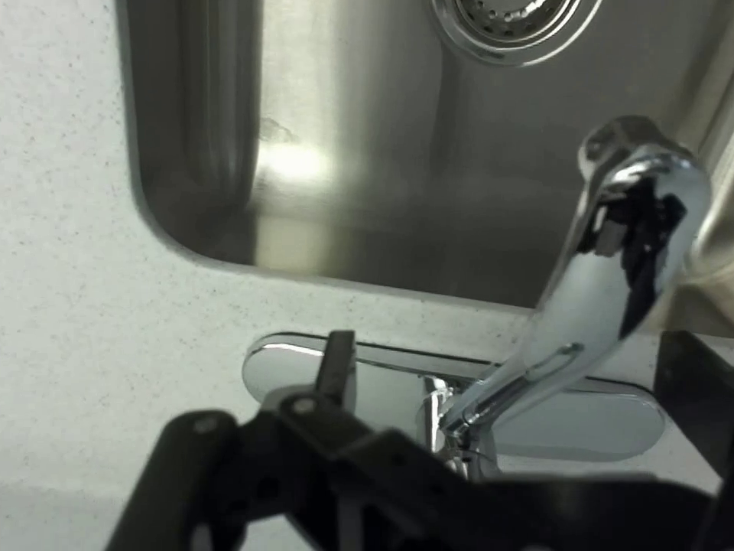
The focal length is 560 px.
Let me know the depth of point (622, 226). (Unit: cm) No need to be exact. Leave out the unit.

12

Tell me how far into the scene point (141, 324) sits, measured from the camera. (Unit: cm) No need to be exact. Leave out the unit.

34

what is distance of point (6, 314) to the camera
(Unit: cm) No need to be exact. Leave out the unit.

34

